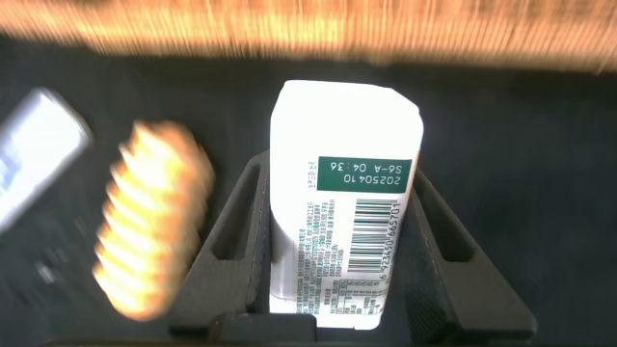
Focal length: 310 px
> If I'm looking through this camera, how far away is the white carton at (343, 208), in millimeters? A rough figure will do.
About 85 millimetres.
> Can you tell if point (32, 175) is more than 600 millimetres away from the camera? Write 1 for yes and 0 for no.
0
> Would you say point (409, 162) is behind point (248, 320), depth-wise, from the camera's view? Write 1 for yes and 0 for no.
1
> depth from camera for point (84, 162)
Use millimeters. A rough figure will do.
237 millimetres from the camera.
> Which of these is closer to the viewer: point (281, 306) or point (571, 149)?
Point (281, 306) is closer to the camera.
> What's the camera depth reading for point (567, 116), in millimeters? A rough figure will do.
Estimated at 205 millimetres.
